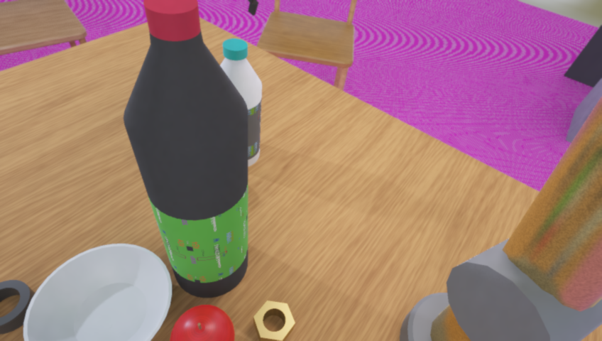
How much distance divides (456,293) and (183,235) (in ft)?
0.76

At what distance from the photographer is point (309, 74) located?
73.9 cm

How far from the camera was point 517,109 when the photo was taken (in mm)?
2290

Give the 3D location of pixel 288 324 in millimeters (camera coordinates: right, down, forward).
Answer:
(-13, 162, 370)

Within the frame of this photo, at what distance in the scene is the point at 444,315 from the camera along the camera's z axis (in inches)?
13.63

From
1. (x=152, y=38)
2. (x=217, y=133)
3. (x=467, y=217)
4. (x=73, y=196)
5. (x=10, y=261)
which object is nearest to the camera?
(x=152, y=38)

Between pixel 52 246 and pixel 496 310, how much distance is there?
47.1 centimetres

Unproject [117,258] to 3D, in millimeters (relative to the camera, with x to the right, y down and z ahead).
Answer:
(-207, 100, 396)

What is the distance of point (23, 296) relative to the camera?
1.185ft

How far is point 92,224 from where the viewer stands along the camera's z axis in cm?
44.6

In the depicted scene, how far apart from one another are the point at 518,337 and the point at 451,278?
5.8 cm

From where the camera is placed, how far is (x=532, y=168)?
1.91 m

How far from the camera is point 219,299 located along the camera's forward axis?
0.40m

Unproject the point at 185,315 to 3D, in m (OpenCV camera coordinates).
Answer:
(-0.111, 0.139, 0.338)

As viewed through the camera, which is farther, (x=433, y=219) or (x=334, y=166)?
(x=334, y=166)

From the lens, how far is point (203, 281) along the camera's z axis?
0.37 metres

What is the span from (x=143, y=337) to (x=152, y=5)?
31.0 centimetres

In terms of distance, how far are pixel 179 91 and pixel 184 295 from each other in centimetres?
27.0

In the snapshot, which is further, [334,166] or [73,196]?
[334,166]

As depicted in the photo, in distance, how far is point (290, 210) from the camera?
0.50 meters

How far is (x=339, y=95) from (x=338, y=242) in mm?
339

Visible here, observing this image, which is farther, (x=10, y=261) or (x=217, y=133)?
(x=10, y=261)

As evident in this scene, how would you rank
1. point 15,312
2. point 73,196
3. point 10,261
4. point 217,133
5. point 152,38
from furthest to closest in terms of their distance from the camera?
point 73,196 > point 10,261 > point 15,312 > point 217,133 > point 152,38
